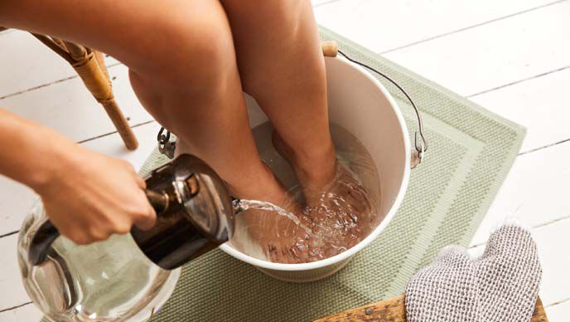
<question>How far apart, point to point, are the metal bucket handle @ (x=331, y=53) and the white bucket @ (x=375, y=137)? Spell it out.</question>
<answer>One hundred thirty-six millimetres.</answer>
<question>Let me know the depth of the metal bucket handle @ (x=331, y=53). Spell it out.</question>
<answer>One thousand twenty-eight millimetres.</answer>
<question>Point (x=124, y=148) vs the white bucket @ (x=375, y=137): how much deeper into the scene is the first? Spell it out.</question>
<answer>Two hundred eleven millimetres.</answer>
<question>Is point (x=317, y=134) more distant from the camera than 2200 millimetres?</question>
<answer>No.</answer>
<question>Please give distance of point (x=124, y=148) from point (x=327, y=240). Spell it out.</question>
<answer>Three hundred eighty-eight millimetres.</answer>
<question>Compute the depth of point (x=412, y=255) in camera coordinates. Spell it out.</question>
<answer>One thousand one hundred ninety-four millimetres.</answer>
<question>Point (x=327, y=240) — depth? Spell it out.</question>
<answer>One thousand one hundred ten millimetres.</answer>
